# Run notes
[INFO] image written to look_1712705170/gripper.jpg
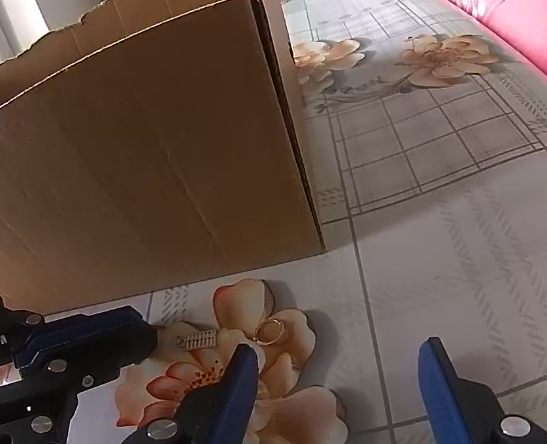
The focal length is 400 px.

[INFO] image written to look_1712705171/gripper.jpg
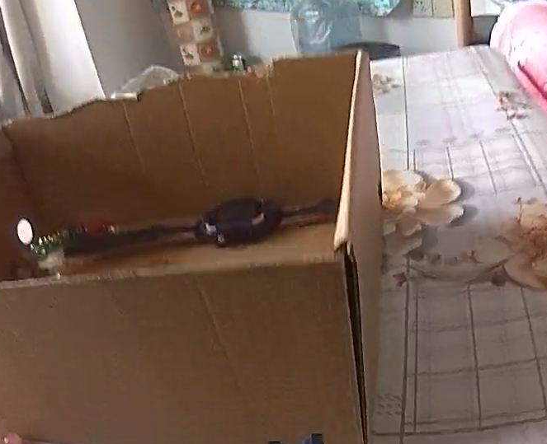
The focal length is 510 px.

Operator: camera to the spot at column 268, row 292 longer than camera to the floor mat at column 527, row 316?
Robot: nope
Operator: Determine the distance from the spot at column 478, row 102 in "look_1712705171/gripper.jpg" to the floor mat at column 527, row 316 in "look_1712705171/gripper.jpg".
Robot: about 0.323 meters
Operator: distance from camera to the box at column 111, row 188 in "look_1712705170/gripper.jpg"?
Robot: about 0.139 meters
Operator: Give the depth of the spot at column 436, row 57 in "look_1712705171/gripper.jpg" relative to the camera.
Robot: about 0.678 meters
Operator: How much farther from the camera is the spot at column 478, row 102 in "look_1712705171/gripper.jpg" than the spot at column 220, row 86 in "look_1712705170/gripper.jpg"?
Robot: 0.376 meters
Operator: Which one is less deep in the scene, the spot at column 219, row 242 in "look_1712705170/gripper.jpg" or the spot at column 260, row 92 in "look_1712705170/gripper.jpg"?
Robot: the spot at column 260, row 92 in "look_1712705170/gripper.jpg"
